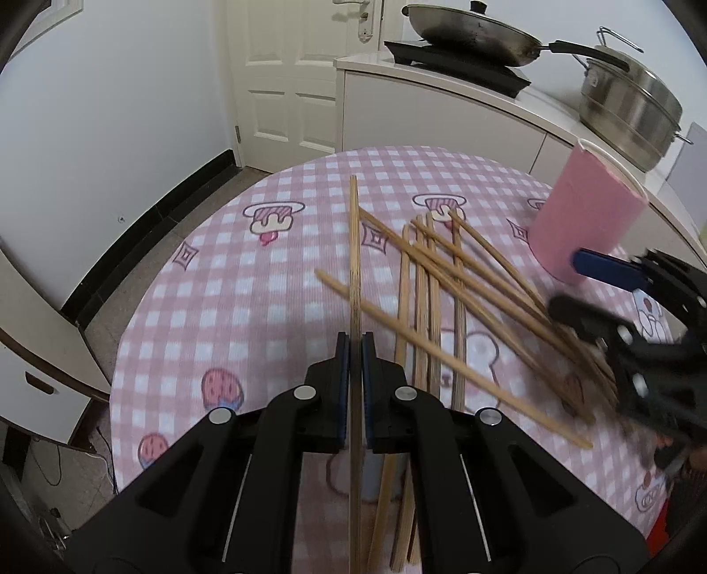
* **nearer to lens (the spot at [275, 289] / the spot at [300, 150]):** the spot at [275, 289]
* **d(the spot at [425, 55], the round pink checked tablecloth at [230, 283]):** 48.5 centimeters
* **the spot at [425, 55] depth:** 36.1 centimeters
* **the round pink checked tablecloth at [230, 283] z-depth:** 17.6 centimeters
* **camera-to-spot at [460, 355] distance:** 14.9 centimeters
